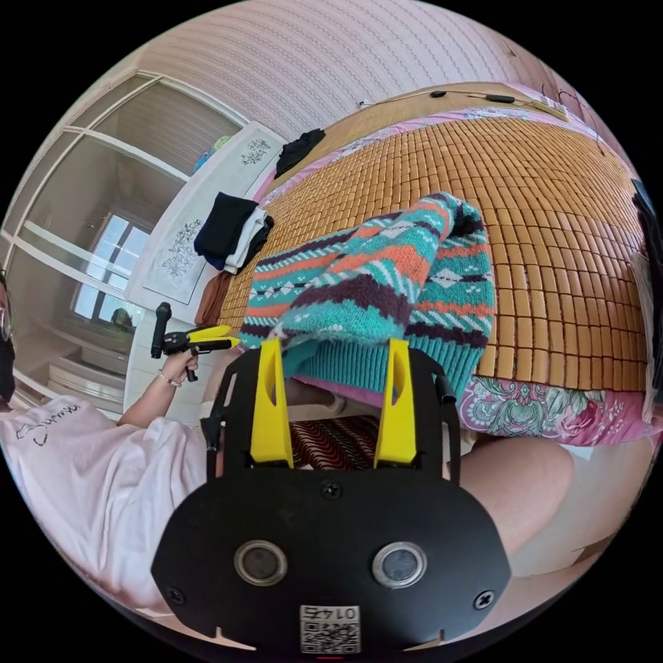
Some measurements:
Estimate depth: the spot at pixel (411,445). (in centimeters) Looks like 6.0 cm.
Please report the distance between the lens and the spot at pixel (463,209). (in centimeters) 22.2 cm, roughly.
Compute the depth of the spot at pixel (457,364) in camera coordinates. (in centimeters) Approximately 21.3 cm.
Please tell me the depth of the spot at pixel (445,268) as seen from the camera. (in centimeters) I'd estimate 25.6 cm.
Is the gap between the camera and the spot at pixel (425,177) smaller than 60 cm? yep
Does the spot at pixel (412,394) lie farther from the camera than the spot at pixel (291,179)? nope
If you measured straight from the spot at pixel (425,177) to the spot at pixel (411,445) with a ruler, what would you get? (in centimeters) I get 56.4 cm.
